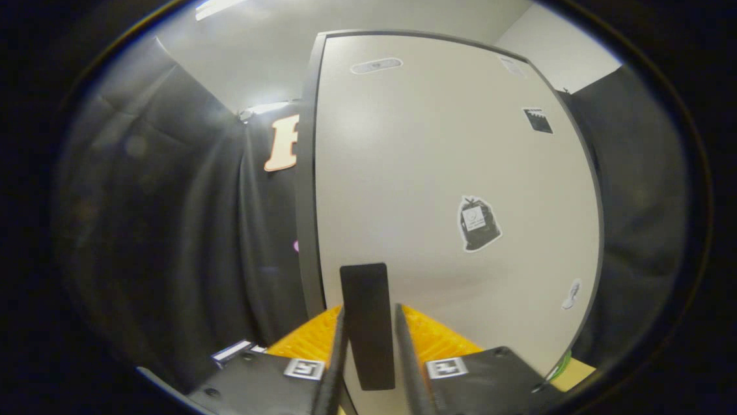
### Find the depth of pixel (441, 83).
Its depth is about 18.4 cm.

### distance from camera to pixel (269, 169)?
That's 72.8 cm.

### Assess if pixel (488, 321) is at a larger distance from the camera than pixel (286, 264). Reply YES or NO.
NO

### camera to pixel (324, 240) distance pls
It's roughly 15.9 cm from the lens.

